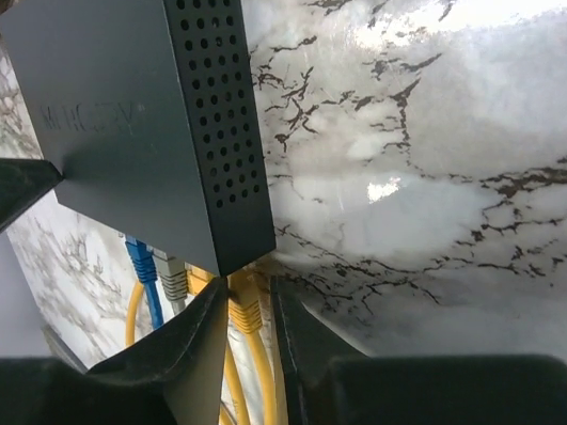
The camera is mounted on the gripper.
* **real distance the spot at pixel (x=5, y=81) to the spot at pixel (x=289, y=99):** 31.0 centimeters
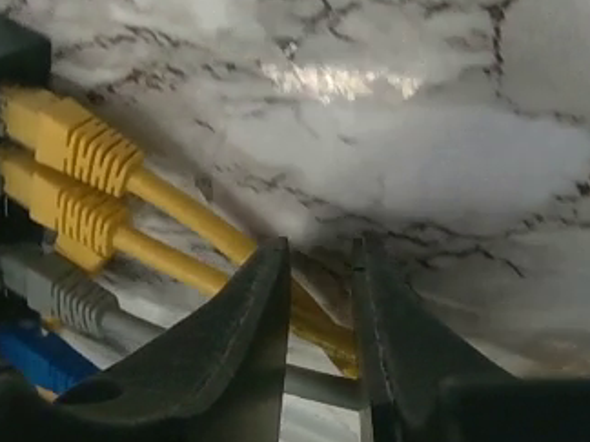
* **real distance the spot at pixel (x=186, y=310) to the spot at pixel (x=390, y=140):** 7.8 centimeters
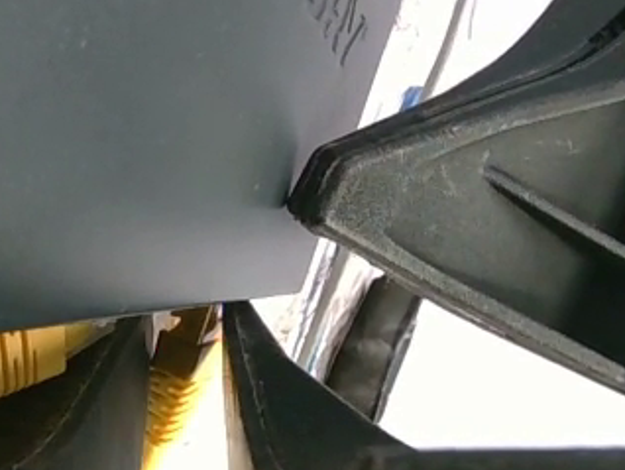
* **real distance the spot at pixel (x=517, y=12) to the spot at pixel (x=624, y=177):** 51.8 centimeters
